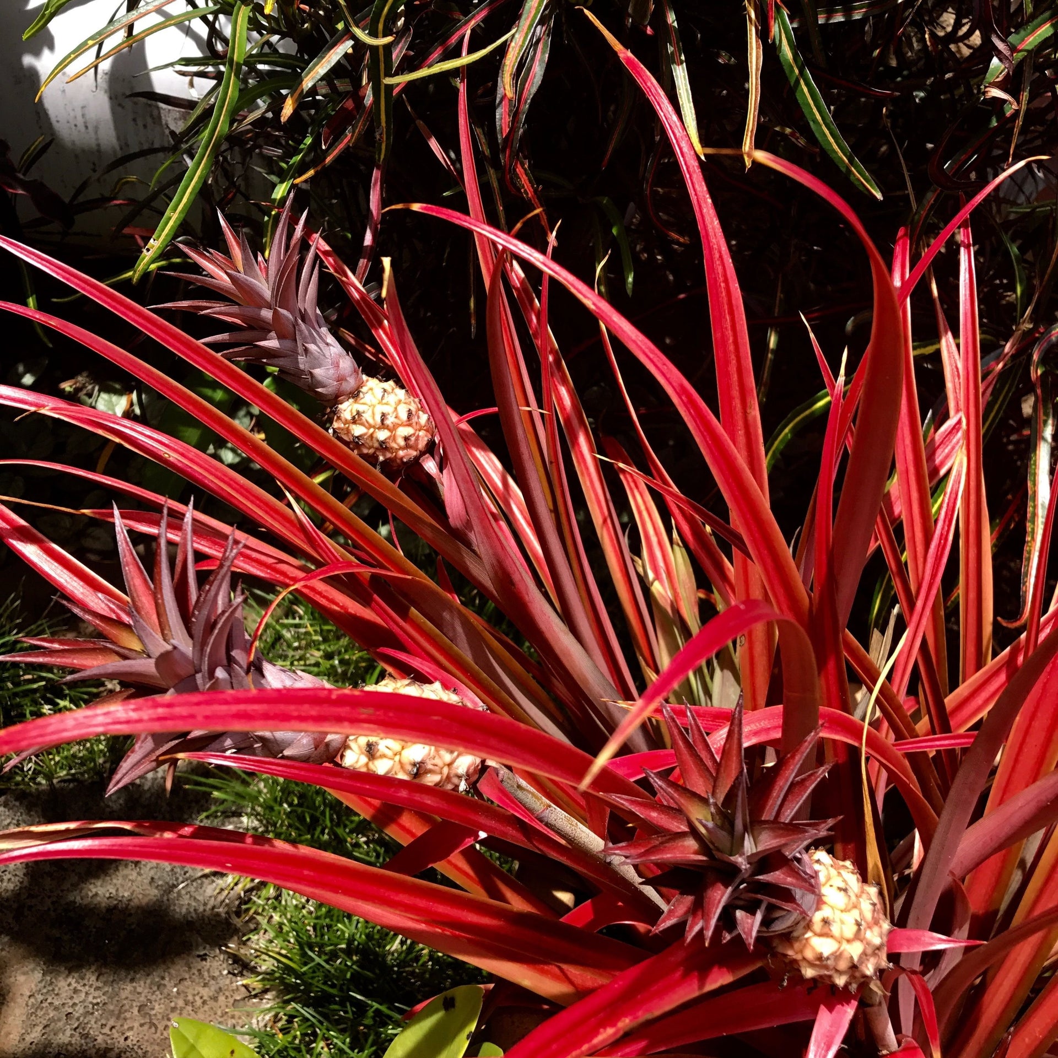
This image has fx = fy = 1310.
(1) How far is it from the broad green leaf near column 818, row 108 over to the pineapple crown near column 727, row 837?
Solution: 49.3 cm
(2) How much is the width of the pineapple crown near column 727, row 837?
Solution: 11.1 cm
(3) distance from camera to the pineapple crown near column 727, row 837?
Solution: 59.4 cm
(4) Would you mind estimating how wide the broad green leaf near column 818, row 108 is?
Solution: 1.4 cm
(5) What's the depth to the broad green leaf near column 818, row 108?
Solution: 84.8 cm
